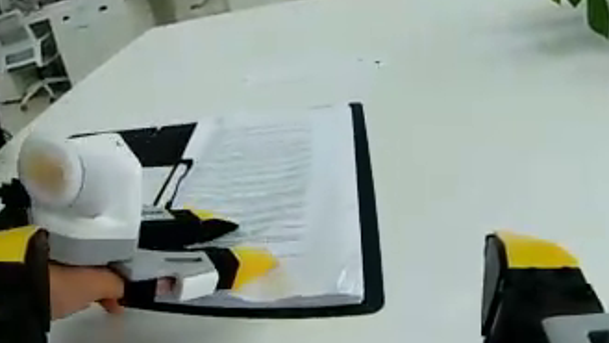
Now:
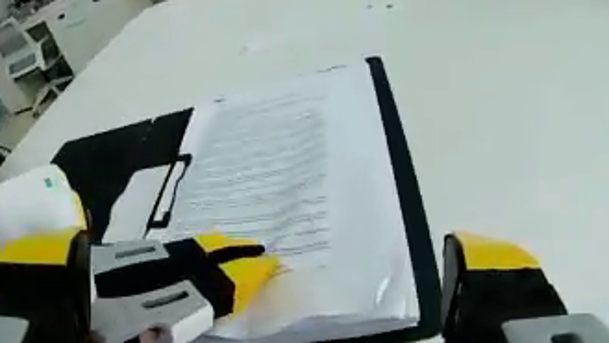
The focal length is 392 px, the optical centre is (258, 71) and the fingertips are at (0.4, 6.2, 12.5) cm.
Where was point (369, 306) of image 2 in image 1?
[332, 287]
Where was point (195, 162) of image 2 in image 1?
[196, 166]
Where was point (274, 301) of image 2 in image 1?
[258, 277]
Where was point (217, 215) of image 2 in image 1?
[212, 208]
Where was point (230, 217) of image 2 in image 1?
[223, 211]
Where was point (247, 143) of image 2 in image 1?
[241, 157]
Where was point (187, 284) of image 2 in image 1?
[202, 253]
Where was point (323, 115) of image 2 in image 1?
[308, 143]
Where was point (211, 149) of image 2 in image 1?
[211, 157]
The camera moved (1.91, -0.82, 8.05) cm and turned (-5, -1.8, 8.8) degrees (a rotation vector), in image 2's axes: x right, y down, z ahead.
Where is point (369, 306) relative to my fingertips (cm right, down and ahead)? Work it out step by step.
Same point in image 1: (332, 287)
Lens distortion: too large to triangulate
Estimated depth ≈ 18.3 cm
Right of the camera ≈ 6.2 cm
Down from the camera ≈ 13.1 cm
From the fingertips = (right, down, depth) - fingertips = (6.2, 13.1, 18.3) - (0.4, 6.2, 12.5) = (5.8, 6.9, 5.8) cm
If I closed now, would that point be between the fingertips? no
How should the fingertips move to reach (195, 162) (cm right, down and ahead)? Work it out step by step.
Same point in image 1: (196, 166)
Lens distortion: small
Corrected for the turn = (196, 166) rotated by (5, 1.8, -8.8) degrees = (222, 137)
Disparity in x = 222 - 195 = 27 px
Pixels from centre = 222 - 258 = -36 px
Depth = (focal length · move right - pixels from centre · move ahead) / disparity = (392 · 1.91 - (-36) · 8.05) / 27 = (748.72 - (-289.8)) / 27 = 1038.52 / 27 = 38.5 cm
Right of the camera ≈ -6.4 cm
Down from the camera ≈ 9.2 cm
From the fingertips = (right, down, depth) - fingertips = (-6.4, 9.2, 38.5) - (0.4, 6.2, 12.5) = (-6.8, 3.0, 26.0) cm
If I closed now, would that point be between the fingertips? no
